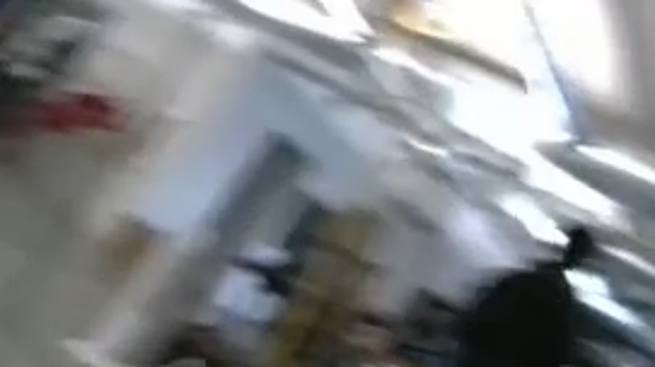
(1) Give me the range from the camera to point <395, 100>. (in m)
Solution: 3.82m
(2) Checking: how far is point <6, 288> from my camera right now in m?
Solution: 3.16m
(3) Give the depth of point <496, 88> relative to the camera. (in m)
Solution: 3.38m
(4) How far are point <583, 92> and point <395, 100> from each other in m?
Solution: 0.98m
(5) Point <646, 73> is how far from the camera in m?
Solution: 2.88m
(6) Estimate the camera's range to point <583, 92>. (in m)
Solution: 3.14m
